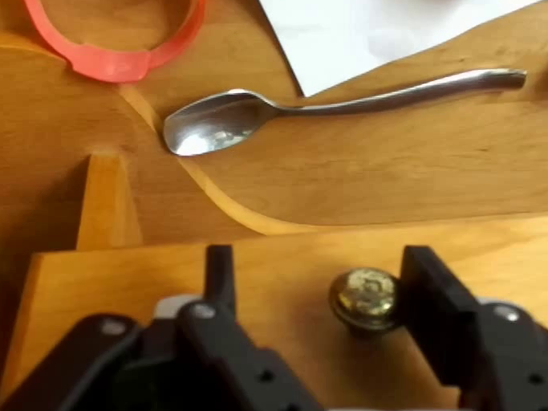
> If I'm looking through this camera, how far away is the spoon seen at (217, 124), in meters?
The spoon seen at (217, 124) sits about 0.345 m away.
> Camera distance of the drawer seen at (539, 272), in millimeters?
I'd say 177 mm.
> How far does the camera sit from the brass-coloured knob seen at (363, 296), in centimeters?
It's about 16.2 cm away.
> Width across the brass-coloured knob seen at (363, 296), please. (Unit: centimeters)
That'd be about 1.8 cm.
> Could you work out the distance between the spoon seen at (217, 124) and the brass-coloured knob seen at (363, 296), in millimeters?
Estimated: 202 mm.
